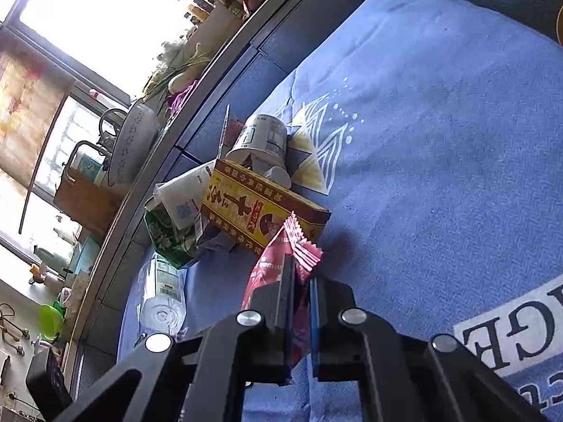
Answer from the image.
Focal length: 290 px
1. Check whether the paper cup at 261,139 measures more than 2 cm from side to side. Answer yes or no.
yes
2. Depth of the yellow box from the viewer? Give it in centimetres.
~24.3 cm
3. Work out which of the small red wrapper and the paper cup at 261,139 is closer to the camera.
the small red wrapper
